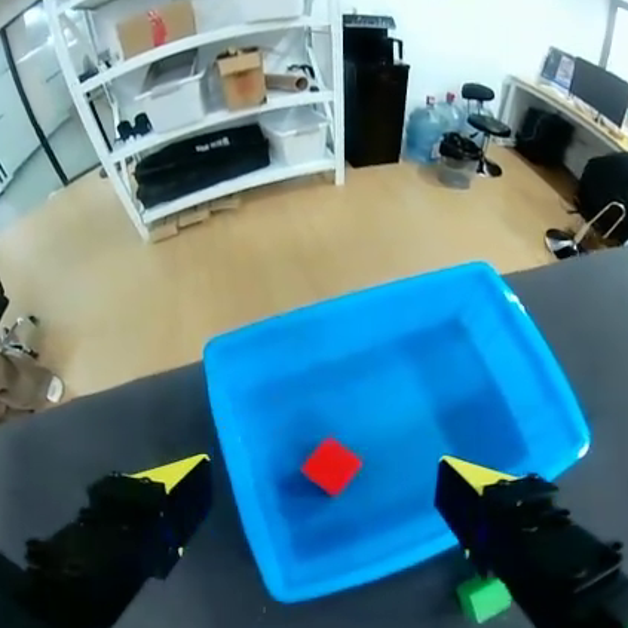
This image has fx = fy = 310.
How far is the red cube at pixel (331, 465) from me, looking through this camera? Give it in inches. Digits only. 8
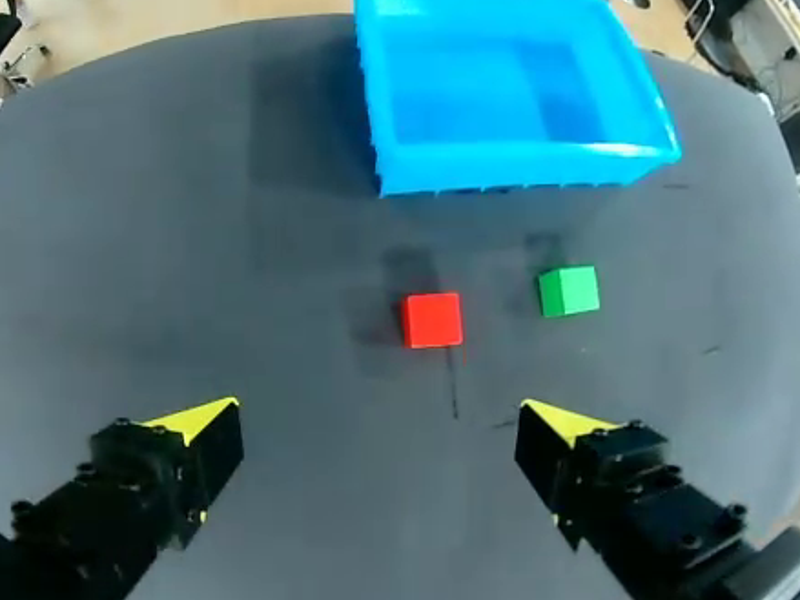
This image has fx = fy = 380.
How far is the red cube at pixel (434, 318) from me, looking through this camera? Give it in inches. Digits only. 8
